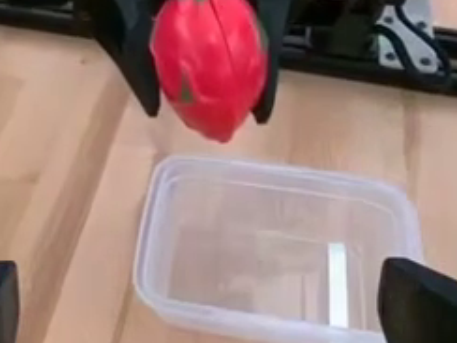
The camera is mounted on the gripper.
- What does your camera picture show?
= A black gripper holds a red fruit-like object with green patches above an empty, clear plastic container on a wooden surface.
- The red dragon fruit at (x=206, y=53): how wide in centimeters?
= 5.2
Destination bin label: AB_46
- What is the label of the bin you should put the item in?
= AB_46
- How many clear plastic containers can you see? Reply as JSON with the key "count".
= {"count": 1}
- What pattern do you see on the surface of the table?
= It has a light brown wood grain.
